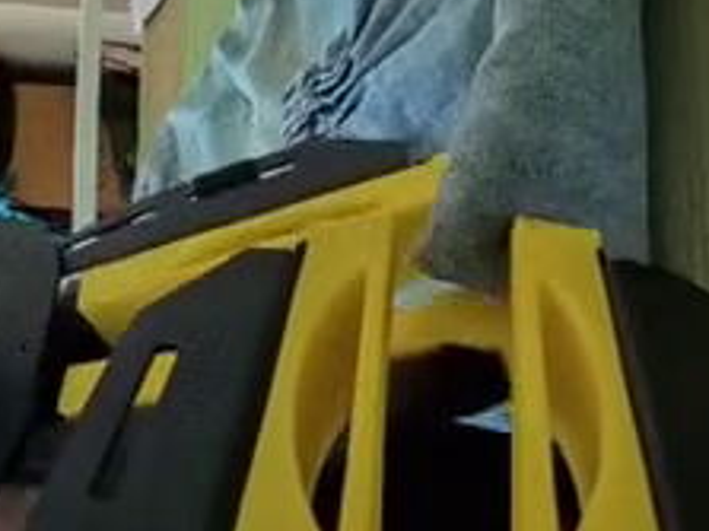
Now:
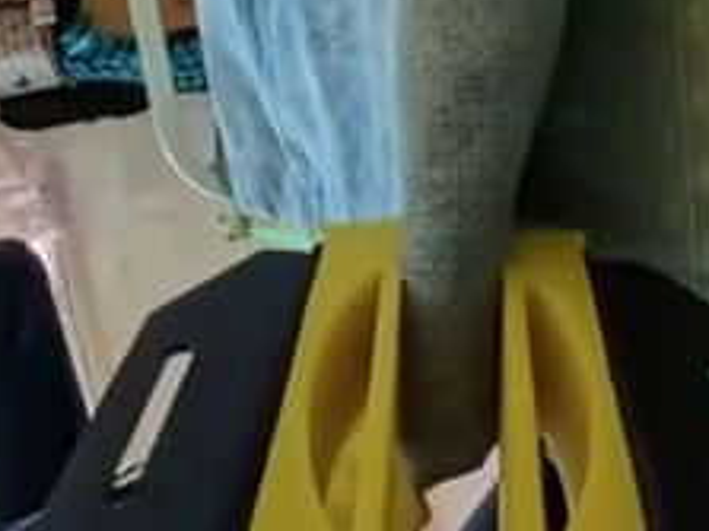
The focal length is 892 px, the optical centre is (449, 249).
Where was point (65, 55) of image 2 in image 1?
out of view
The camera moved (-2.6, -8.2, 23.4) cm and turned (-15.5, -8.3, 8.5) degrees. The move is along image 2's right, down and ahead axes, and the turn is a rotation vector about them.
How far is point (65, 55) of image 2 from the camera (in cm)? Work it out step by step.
Match in image 1: out of view, so can't triangulate
Depth ≈ 213.6 cm
